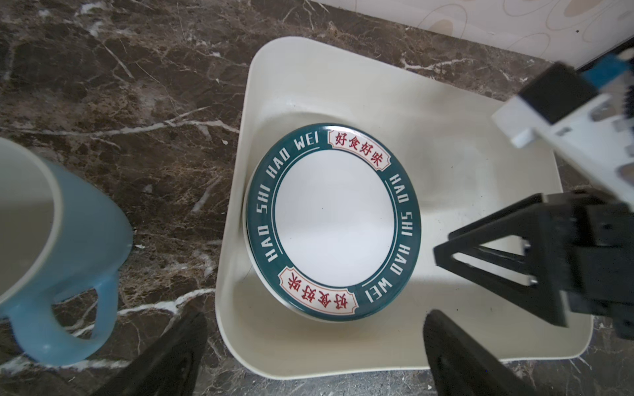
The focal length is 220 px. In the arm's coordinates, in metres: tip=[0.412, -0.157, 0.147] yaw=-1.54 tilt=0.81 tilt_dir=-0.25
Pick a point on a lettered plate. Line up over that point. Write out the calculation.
Lettered plate: pixel (331, 219)
Going straight down, the gripper lands at: (279, 300)
Gap right in the image ≈ 0.050 m
Gap up in the image ≈ 0.067 m
Image right, in the arm's axes = (cos(yaw), sin(yaw)) = (cos(-1.54), sin(-1.54)) = (0.031, -1.000)
Image up, in the arm's axes = (-sin(yaw), cos(yaw)) = (1.000, 0.031)
Move = gap right · image right + gap up · image up = 0.050 · (0.031, -1.000) + 0.067 · (1.000, 0.031) = (0.069, -0.048) m
Goal = tip + move = (0.412, -0.157) + (0.069, -0.048) = (0.481, -0.205) m
Distance to move = √(0.069² + (-0.048)²) = 0.084 m
Lined up before moving (within 0.02 m)? 0.084 ≥ 0.02, so no
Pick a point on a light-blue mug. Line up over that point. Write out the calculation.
Light-blue mug: pixel (64, 228)
Going straight down, the gripper lands at: (279, 300)
Gap right in the image ≈ -0.115 m
Gap up in the image ≈ 0.041 m
Image right, in the arm's axes = (cos(yaw), sin(yaw)) = (cos(-1.54), sin(-1.54)) = (0.031, -1.000)
Image up, in the arm's axes = (-sin(yaw), cos(yaw)) = (1.000, 0.031)
Move = gap right · image right + gap up · image up = -0.115 · (0.031, -1.000) + 0.041 · (1.000, 0.031) = (0.037, 0.116) m
Goal = tip + move = (0.412, -0.157) + (0.037, 0.116) = (0.449, -0.041) m
Distance to move = √(0.037² + 0.116²) = 0.122 m
Lined up before moving (within 0.02 m)? 0.122 ≥ 0.02, so no
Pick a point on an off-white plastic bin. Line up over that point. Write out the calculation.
Off-white plastic bin: pixel (311, 83)
Going straight down, the gripper lands at: (279, 300)
Gap right in the image ≈ 0.027 m
Gap up in the image ≈ 0.208 m
Image right, in the arm's axes = (cos(yaw), sin(yaw)) = (cos(-1.54), sin(-1.54)) = (0.031, -1.000)
Image up, in the arm's axes = (-sin(yaw), cos(yaw)) = (1.000, 0.031)
Move = gap right · image right + gap up · image up = 0.027 · (0.031, -1.000) + 0.208 · (1.000, 0.031) = (0.209, -0.021) m
Goal = tip + move = (0.412, -0.157) + (0.209, -0.021) = (0.621, -0.178) m
Distance to move = √(0.209² + (-0.021)²) = 0.210 m
Lined up before moving (within 0.02 m)? 0.210 ≥ 0.02, so no
